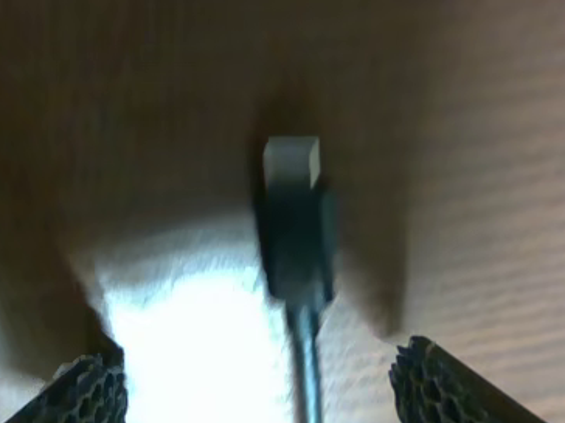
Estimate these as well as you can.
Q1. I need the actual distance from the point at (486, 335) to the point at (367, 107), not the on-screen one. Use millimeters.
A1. Approximately 62 mm.

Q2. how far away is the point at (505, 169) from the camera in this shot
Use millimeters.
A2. Approximately 96 mm.

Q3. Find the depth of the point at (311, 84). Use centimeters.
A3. Approximately 8.1 cm.

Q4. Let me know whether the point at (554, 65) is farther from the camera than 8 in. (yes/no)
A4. No.

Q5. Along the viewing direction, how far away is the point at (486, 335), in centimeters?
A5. Approximately 11.5 cm.

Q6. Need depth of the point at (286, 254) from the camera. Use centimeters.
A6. Approximately 9.1 cm.

